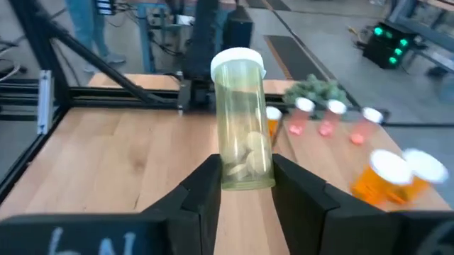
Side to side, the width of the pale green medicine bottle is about 2 cm.
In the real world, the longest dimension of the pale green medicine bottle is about 7 cm.
